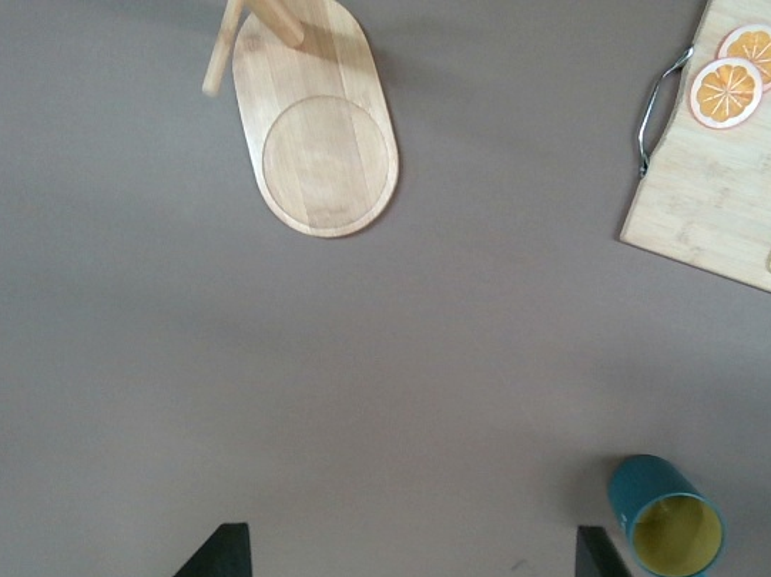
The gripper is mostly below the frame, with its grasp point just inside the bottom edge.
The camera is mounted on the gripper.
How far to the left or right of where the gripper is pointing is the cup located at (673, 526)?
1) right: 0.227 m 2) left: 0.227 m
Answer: 1) right: 0.227 m
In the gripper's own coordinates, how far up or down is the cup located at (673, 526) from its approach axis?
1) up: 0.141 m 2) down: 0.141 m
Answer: 2) down: 0.141 m
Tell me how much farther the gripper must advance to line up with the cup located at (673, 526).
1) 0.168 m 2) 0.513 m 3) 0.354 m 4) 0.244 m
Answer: 3) 0.354 m
